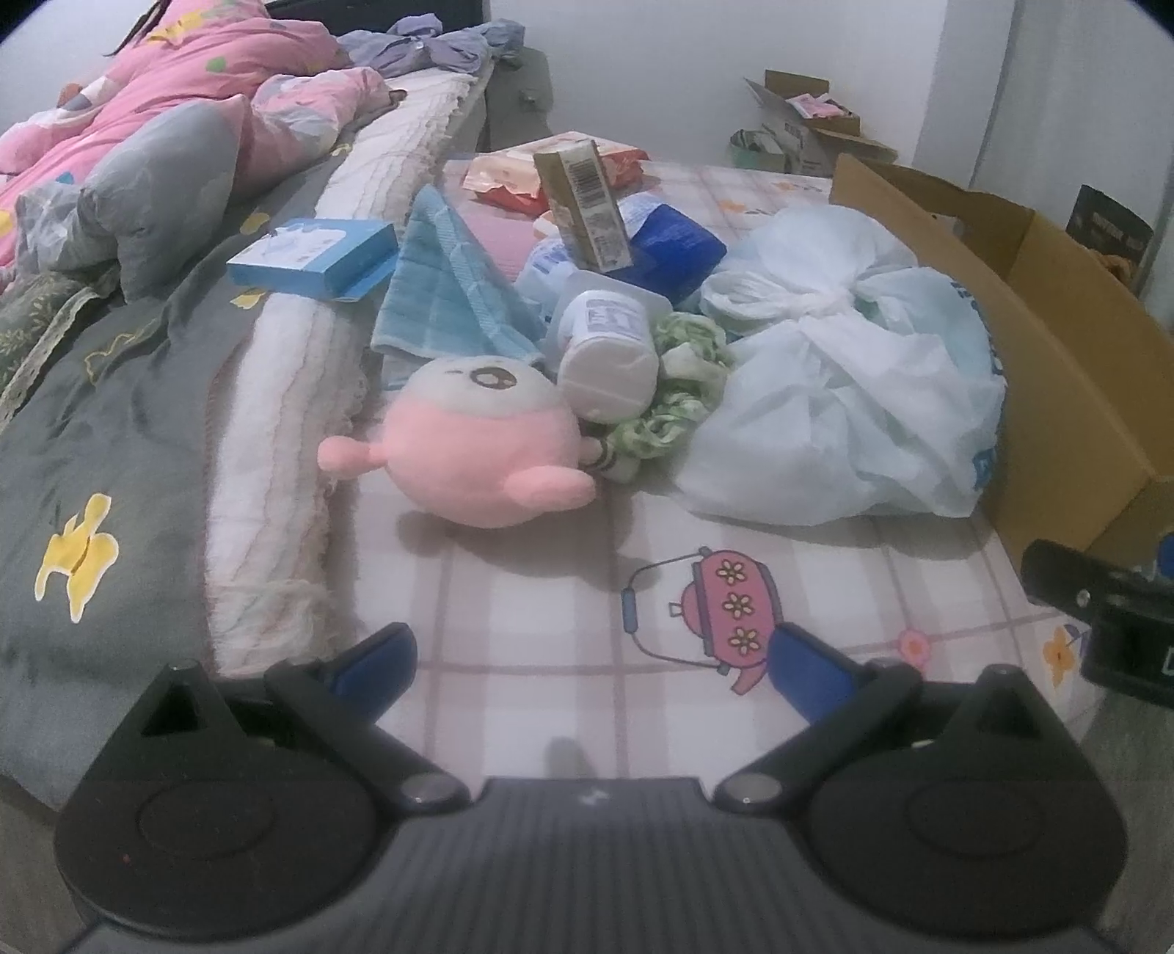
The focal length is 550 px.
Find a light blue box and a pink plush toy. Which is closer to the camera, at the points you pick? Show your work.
Light blue box: pixel (316, 257), depth ≈ 28.3 cm
Pink plush toy: pixel (478, 448), depth ≈ 20.9 cm
Compare the depths: 20.9 < 28.3
Answer: pink plush toy
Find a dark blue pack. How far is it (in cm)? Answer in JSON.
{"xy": [676, 246], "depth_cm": 31.2}
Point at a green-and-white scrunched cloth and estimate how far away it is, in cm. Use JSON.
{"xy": [672, 397], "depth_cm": 26.2}
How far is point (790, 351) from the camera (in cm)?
25.1
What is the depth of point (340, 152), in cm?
58.0
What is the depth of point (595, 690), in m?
0.222
